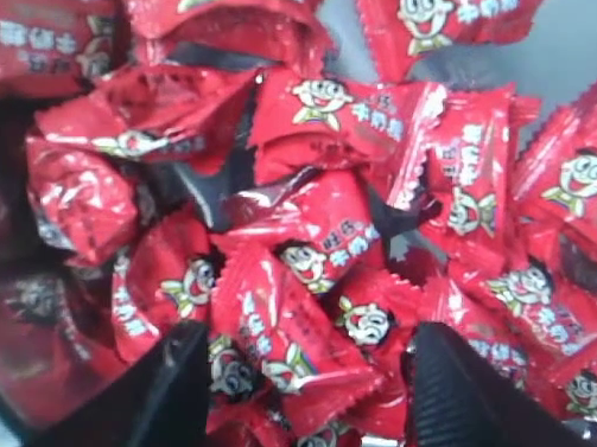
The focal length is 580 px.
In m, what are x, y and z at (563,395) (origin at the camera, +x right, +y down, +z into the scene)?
(0.069, 0.045, 0.154)

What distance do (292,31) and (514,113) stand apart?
5.3cm

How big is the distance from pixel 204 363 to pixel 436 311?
2.29 inches

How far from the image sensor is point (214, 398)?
0.14 meters

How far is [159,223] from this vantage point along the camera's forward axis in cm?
13.4

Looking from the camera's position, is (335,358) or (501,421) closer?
(501,421)

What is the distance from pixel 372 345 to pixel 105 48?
8.8 cm

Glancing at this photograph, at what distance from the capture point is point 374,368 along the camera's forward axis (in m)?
0.13

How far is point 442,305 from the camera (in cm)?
13.9

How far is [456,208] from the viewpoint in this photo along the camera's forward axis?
0.427ft

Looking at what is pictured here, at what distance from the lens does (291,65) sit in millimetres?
126

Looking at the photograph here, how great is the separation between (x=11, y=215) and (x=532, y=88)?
0.12 meters

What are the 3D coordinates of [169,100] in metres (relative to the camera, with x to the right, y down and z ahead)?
(-0.027, -0.026, 0.123)

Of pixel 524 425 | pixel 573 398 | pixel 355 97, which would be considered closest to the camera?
pixel 524 425

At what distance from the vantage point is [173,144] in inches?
4.89

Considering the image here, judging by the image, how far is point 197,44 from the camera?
0.432ft

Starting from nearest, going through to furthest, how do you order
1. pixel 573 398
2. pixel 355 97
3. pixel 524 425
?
pixel 524 425, pixel 355 97, pixel 573 398

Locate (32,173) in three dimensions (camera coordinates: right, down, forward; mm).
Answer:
(-55, -10, 125)

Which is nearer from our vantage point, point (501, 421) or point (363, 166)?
point (501, 421)

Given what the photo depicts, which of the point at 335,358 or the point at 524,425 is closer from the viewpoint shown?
the point at 524,425

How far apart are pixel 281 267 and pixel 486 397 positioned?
0.182ft

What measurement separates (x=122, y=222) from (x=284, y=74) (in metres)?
0.05

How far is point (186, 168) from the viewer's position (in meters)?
0.14
